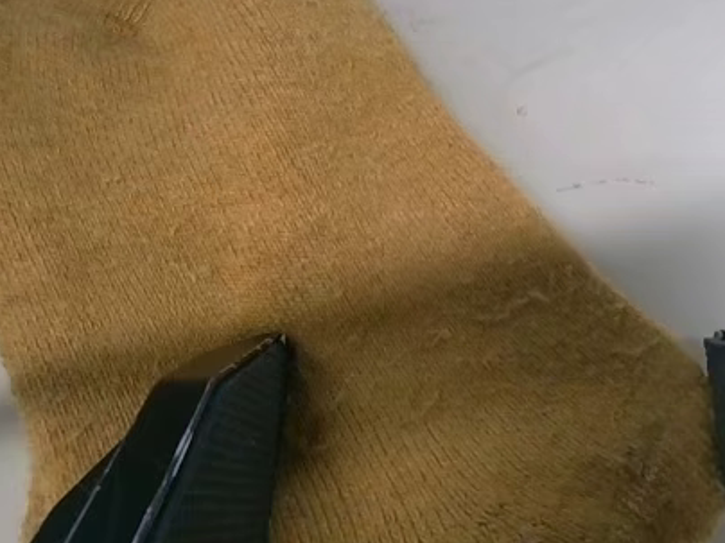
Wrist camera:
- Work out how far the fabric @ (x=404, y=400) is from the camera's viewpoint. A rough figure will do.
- 97 millimetres
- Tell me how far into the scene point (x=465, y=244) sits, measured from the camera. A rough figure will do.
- 105 millimetres
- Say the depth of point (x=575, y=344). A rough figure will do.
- 98 millimetres
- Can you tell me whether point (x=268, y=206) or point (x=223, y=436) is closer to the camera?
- point (x=223, y=436)
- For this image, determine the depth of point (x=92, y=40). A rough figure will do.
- 122 millimetres
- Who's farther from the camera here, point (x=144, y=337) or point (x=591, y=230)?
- point (x=591, y=230)
